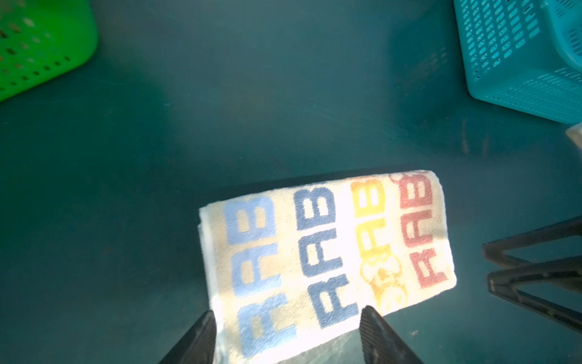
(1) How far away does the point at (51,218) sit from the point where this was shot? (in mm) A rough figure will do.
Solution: 148 mm
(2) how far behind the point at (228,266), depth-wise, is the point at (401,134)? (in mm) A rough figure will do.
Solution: 108 mm
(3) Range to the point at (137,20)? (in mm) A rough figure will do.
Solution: 187 mm
